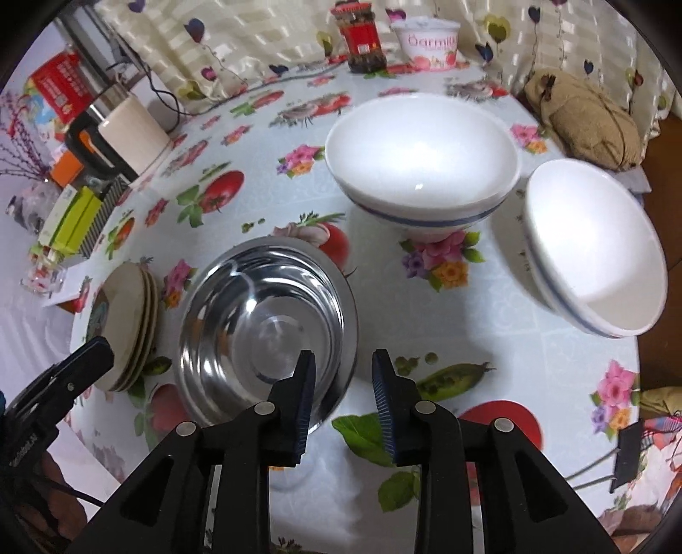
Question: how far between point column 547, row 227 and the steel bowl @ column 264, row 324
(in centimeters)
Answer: 19

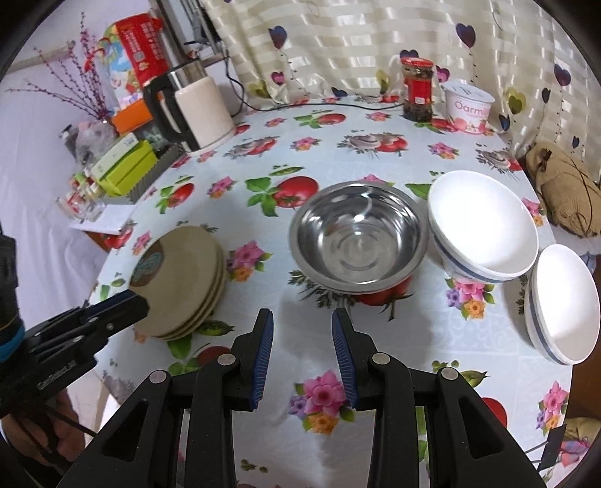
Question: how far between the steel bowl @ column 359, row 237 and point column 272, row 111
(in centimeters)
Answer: 51

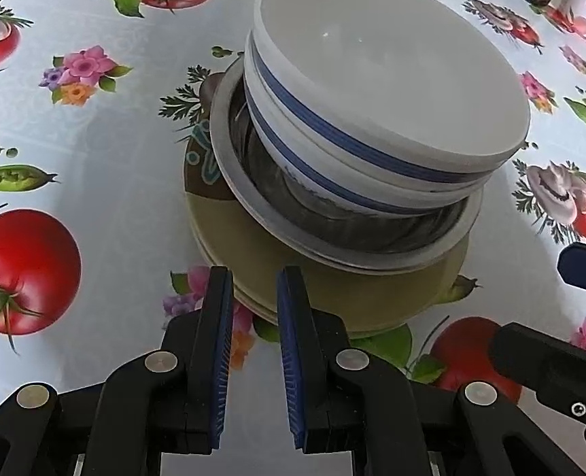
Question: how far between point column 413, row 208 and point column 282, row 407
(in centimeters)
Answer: 11

